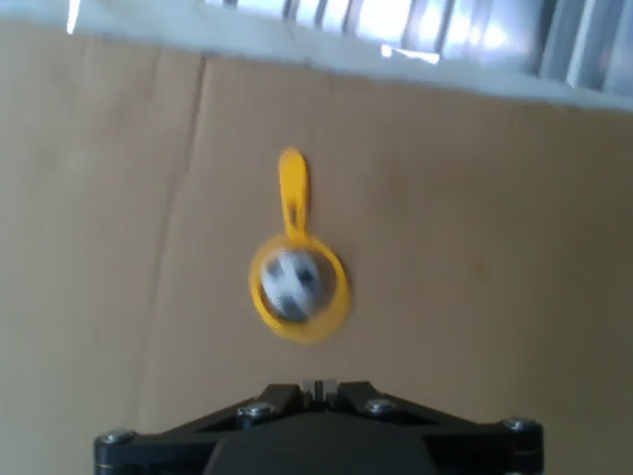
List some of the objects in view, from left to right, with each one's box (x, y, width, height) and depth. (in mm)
- yellow strainer: [249, 149, 101, 196]; 393 mm
- black and white ball: [260, 249, 62, 73]; 371 mm

